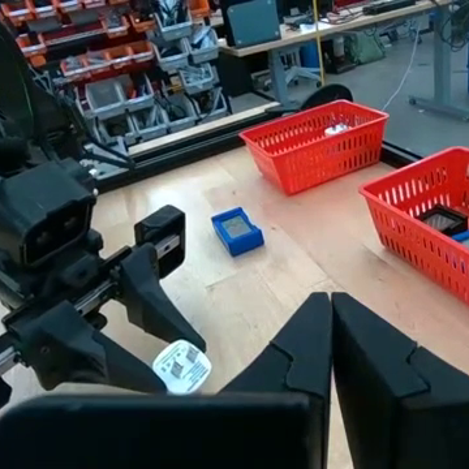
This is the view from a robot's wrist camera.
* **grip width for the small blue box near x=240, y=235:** 3.7 cm
